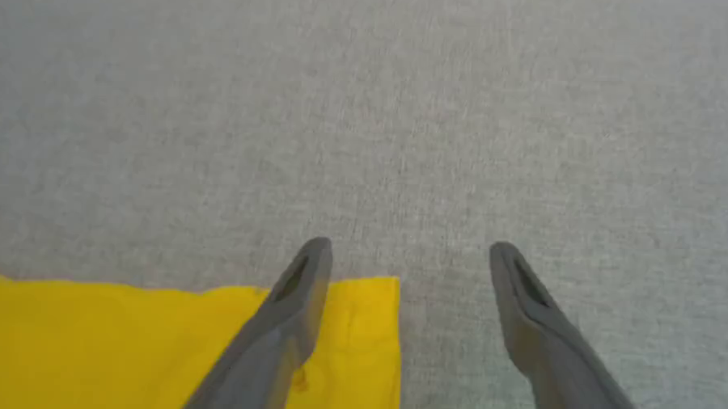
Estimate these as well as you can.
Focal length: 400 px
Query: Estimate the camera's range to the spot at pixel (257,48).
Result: 180 mm
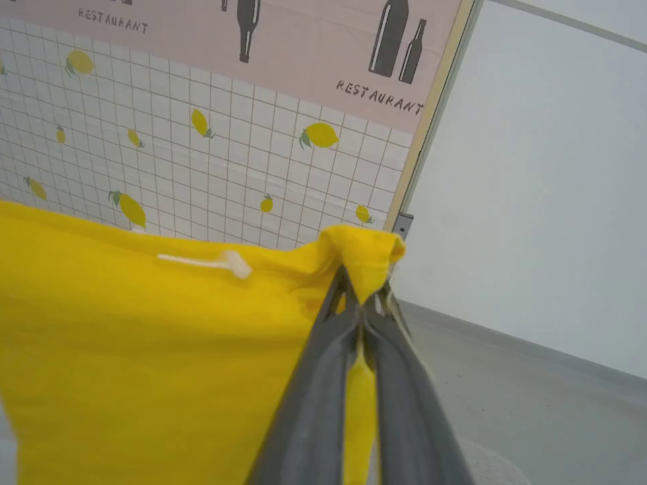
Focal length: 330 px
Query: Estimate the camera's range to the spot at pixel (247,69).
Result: 683 mm
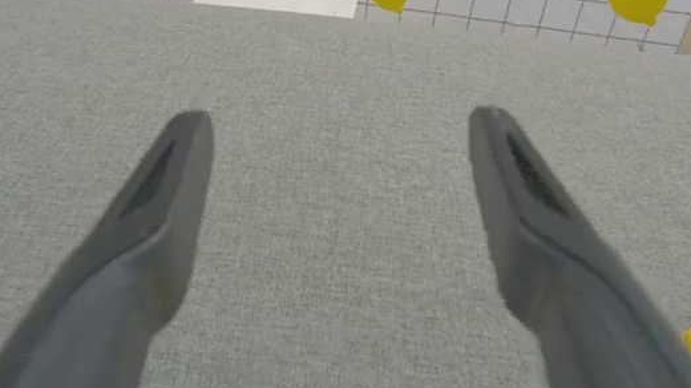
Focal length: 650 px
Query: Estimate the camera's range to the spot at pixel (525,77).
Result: 352 mm
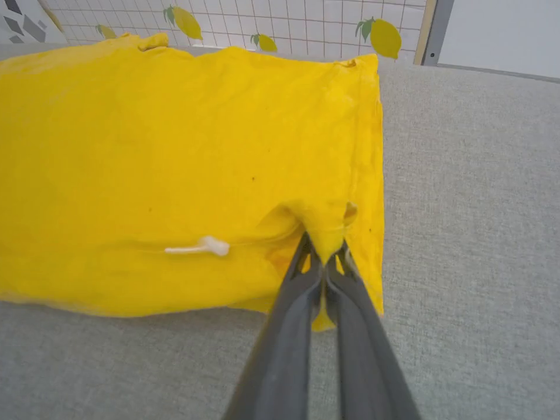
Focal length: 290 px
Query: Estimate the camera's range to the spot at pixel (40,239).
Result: 193 mm
